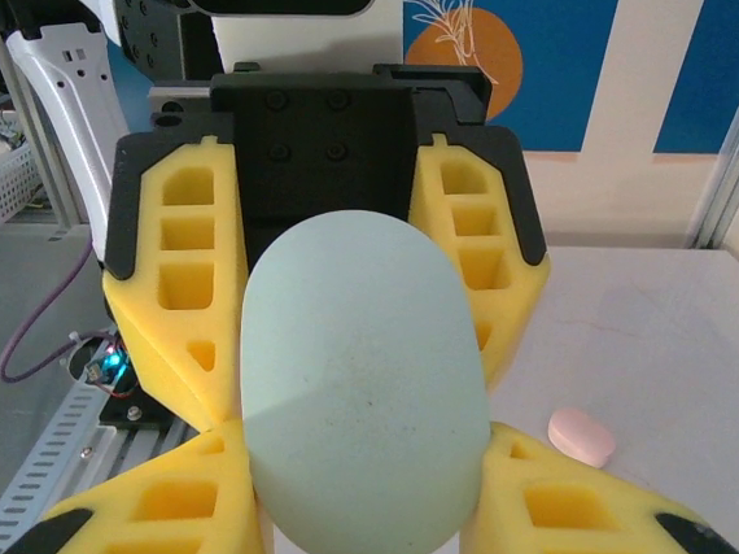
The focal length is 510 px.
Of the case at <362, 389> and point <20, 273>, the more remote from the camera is point <20, 273>.
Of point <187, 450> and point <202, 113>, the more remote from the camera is point <202, 113>.
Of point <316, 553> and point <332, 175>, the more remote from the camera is point <332, 175>.
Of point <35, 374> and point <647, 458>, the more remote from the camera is point <35, 374>.
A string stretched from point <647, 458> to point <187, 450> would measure 51 centimetres.
